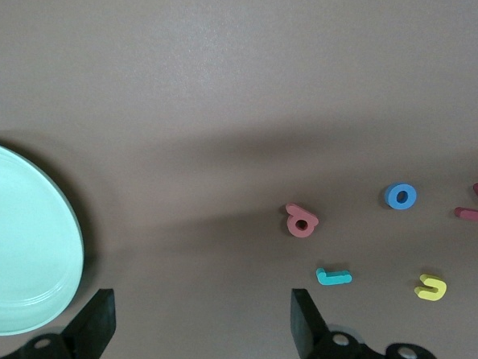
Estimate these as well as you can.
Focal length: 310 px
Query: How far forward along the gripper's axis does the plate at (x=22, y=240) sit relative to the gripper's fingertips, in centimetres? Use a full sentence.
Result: The along-axis distance from the fingertips to the plate at (x=22, y=240) works out to 13.5 centimetres.
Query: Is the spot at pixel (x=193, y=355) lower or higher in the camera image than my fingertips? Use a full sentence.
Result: The spot at pixel (x=193, y=355) is lower in the camera image.
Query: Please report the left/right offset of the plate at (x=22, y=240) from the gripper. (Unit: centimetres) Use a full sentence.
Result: To be in line with the plate at (x=22, y=240), the fingertips should slide 18.4 centimetres left.
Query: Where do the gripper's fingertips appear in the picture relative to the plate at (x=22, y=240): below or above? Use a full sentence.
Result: The gripper's fingertips appear below the plate at (x=22, y=240) in the picture.
